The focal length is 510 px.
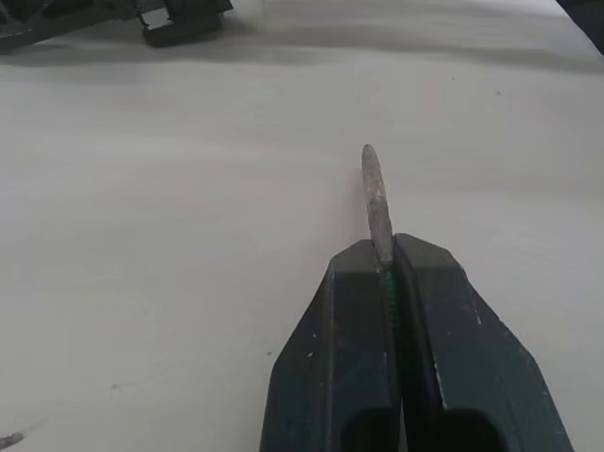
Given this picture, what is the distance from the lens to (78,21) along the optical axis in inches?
6.59

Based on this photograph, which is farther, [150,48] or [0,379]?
[150,48]

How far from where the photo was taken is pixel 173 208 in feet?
0.414

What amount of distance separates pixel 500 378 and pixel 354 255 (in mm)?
33

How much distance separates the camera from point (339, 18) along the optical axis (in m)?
0.208

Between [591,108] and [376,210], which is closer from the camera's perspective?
[376,210]

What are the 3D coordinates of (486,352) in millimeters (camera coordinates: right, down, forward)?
(24, 16, 64)

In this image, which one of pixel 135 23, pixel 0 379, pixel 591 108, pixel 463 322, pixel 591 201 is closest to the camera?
pixel 463 322

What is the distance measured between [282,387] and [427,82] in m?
0.137

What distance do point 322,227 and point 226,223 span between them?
0.075 ft

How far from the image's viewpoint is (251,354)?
0.321 feet

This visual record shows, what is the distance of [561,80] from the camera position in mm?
176

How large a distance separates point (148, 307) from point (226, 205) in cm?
3.3

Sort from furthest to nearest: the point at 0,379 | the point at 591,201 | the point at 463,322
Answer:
1. the point at 591,201
2. the point at 0,379
3. the point at 463,322

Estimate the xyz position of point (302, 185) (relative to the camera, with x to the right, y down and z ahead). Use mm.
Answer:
(0, -11, 132)

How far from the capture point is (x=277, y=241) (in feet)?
0.387

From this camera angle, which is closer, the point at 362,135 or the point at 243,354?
the point at 243,354

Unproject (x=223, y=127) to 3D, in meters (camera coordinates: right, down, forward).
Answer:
(-0.023, -0.030, 0.151)

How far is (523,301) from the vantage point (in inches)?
4.20

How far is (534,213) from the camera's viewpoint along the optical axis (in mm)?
126

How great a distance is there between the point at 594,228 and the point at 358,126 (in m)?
0.072

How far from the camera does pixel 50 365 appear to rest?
3.82 inches

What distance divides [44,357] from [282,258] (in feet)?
0.164
